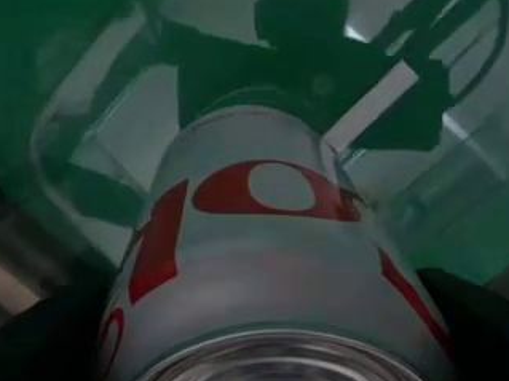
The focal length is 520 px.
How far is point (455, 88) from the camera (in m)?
0.201
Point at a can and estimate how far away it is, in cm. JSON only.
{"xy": [275, 377], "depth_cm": 8.1}
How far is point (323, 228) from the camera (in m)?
0.093
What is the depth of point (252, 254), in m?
0.086
